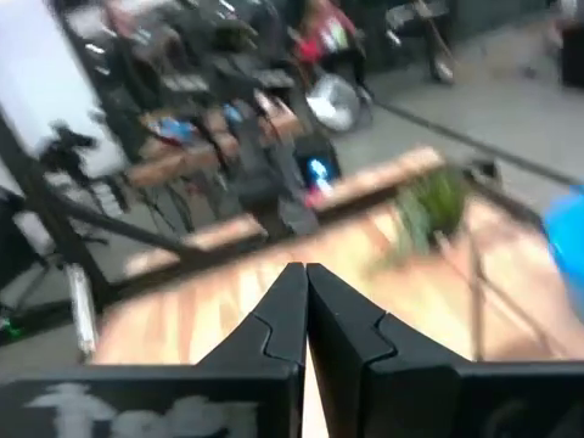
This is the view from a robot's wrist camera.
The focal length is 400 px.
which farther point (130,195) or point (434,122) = Point (434,122).
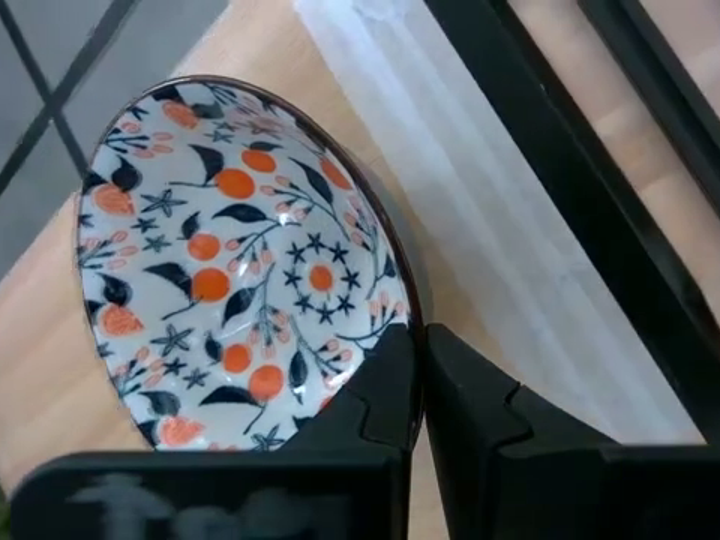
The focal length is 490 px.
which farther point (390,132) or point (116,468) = Point (390,132).
